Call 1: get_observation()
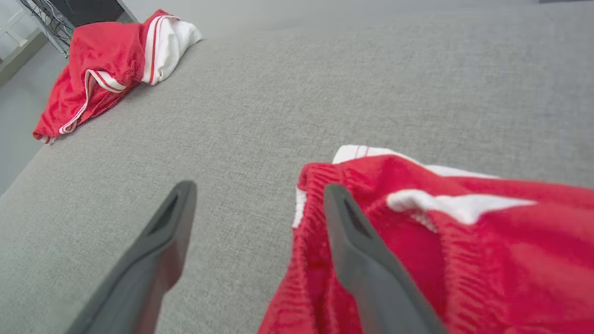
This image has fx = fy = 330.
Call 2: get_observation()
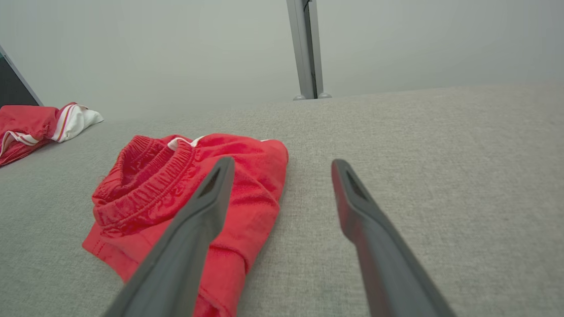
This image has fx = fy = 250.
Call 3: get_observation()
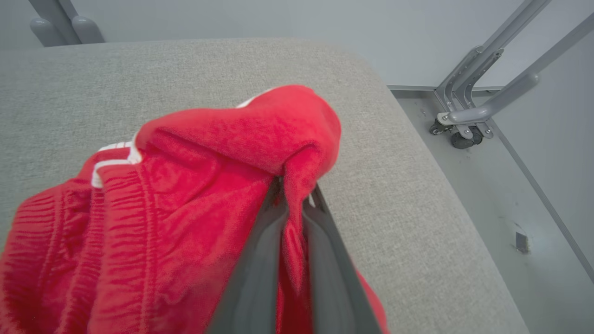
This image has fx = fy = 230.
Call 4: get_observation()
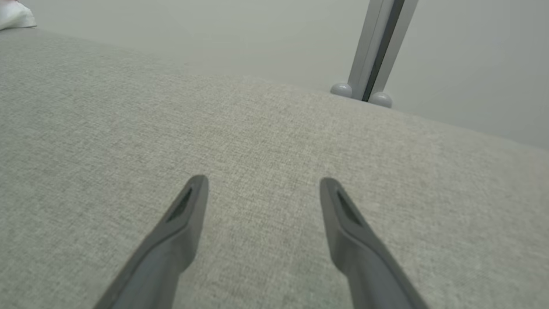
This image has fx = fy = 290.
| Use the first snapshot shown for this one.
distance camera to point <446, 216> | 4.6in |
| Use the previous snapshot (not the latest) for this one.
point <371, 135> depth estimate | 8.0in |
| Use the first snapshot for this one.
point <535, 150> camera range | 6.7in |
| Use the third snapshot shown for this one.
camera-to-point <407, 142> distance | 8.1in |
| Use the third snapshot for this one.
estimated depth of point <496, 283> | 6.3in |
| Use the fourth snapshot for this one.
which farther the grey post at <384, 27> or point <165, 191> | The grey post at <384, 27> |
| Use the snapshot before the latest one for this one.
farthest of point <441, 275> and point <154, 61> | Point <154, 61> |
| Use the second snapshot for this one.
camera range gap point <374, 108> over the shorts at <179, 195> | 5.6in |
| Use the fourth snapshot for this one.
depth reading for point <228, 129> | 7.2in |
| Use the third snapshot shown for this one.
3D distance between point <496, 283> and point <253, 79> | 10.1in |
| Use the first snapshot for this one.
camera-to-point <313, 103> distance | 9.9in |
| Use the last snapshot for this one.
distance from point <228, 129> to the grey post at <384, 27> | 15.2in |
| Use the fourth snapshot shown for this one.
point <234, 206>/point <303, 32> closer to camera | Point <234, 206> |
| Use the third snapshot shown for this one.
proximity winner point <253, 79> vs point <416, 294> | Point <416, 294> |
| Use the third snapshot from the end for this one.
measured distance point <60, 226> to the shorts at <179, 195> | 6.5in |
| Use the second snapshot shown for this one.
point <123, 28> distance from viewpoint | 26.0in |
